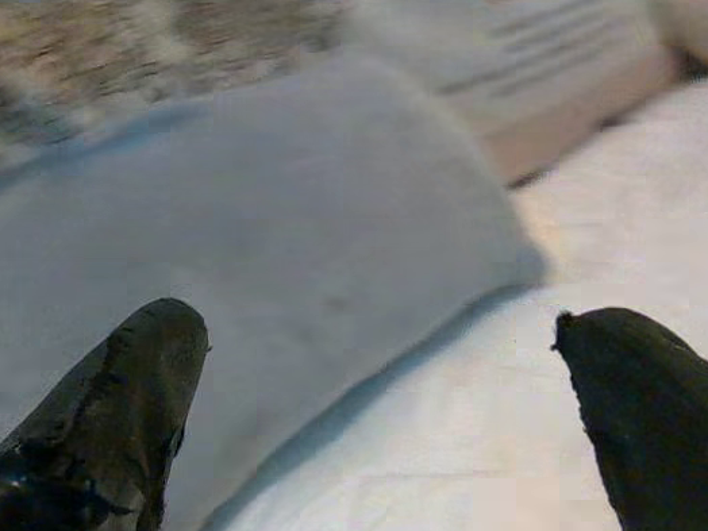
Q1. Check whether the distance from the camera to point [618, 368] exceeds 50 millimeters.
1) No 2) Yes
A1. 2

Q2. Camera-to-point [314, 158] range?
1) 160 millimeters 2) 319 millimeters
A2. 2

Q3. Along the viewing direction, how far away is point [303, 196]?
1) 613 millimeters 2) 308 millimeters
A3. 2

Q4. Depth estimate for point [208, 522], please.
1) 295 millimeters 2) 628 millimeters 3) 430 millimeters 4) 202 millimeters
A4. 1

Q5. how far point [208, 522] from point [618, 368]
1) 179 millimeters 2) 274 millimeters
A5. 2

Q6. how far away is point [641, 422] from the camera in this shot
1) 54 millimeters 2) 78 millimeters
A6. 2

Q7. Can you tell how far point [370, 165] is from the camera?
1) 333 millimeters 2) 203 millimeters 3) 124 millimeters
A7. 1

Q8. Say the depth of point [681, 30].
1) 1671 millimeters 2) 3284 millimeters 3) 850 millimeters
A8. 3

